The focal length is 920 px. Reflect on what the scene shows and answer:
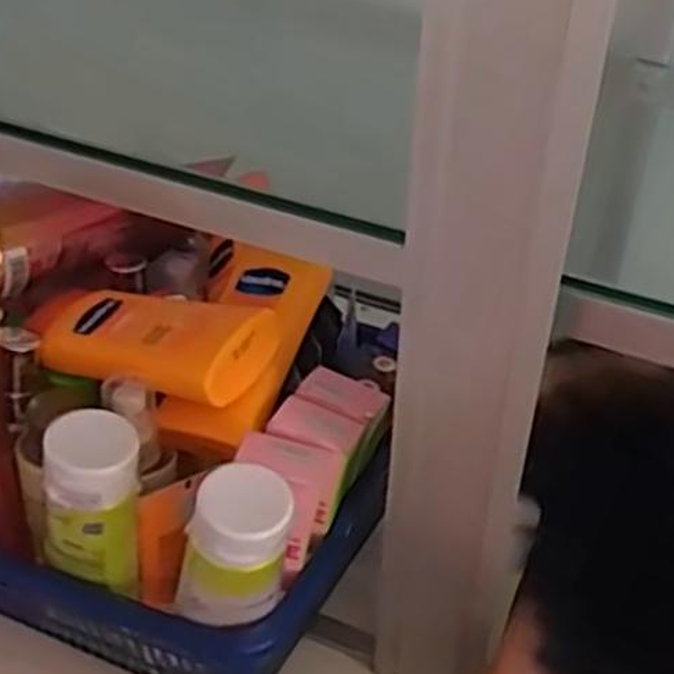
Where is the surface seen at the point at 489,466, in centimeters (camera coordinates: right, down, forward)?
(6.5, 5.5, 38.1)

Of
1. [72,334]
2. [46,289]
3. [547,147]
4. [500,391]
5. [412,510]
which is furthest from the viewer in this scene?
[46,289]

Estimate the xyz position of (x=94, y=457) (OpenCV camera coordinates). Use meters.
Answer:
(-0.101, 0.052, 0.395)

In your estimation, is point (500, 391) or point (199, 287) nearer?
point (500, 391)

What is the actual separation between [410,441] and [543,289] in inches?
4.02

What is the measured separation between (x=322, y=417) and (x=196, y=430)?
6.0 centimetres

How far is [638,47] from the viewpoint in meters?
0.57

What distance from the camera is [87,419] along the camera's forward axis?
1.320 ft

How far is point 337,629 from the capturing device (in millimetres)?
530

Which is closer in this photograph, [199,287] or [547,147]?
[547,147]

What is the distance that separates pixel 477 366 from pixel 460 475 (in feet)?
0.20

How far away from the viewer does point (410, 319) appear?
1.187 ft

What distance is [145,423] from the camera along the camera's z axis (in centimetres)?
43.7

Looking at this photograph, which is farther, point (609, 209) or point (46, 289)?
point (609, 209)

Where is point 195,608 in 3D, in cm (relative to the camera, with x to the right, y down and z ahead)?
(-6.1, 12.0, 40.2)

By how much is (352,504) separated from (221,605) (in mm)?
91

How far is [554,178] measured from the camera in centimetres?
30.5

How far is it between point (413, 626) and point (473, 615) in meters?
0.04

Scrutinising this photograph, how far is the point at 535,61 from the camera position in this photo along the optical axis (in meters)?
0.29

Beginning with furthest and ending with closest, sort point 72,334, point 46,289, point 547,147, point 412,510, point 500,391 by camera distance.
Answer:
point 46,289
point 72,334
point 412,510
point 500,391
point 547,147

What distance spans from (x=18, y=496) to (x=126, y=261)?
0.487 feet

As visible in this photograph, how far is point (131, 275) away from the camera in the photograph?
53.1 cm

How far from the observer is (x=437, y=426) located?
38.3 centimetres
